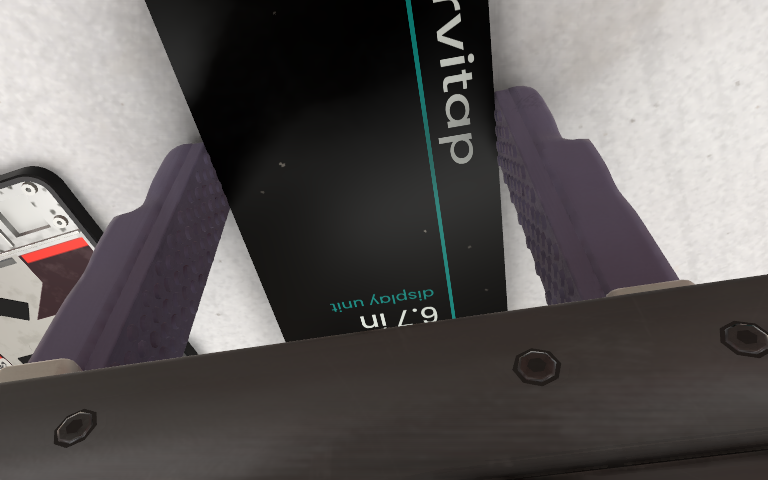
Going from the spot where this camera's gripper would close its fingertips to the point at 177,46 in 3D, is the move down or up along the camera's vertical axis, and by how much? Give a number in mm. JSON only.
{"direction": "up", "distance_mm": 20}

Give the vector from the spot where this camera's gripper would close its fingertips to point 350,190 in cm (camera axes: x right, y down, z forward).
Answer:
(-0.1, 1.0, 0.4)

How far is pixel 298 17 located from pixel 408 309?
9.3cm

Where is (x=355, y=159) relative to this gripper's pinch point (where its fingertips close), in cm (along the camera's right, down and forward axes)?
(0.0, 0.3, -0.2)

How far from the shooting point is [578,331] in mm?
63

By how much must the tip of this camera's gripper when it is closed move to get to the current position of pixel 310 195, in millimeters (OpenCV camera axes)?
(-12, 11, 4)

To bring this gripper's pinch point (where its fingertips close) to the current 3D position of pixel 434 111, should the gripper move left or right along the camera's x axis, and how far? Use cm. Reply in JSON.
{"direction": "right", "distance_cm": 2.0}

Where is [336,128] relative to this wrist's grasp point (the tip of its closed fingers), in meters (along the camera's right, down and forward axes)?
(-0.004, -0.004, -0.008)

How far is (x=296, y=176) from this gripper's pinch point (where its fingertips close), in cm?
1.7

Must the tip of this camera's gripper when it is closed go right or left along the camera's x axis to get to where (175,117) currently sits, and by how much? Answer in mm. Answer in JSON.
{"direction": "left", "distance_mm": 47}

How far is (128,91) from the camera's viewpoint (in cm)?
14.7

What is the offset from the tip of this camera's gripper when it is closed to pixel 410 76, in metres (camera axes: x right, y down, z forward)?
(0.014, -0.015, -0.015)

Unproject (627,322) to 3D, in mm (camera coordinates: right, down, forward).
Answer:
(26, 9, 62)

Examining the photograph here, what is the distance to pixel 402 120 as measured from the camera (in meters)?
0.142

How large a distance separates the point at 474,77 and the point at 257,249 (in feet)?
0.250

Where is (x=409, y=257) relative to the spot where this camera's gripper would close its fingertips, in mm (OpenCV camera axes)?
(15, 28, 18)

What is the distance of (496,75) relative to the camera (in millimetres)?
147

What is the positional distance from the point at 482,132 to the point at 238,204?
0.067m

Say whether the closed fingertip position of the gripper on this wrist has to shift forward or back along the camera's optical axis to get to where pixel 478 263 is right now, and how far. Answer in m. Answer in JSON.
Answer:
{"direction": "forward", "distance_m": 0.020}

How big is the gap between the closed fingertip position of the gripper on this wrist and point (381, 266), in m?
0.038
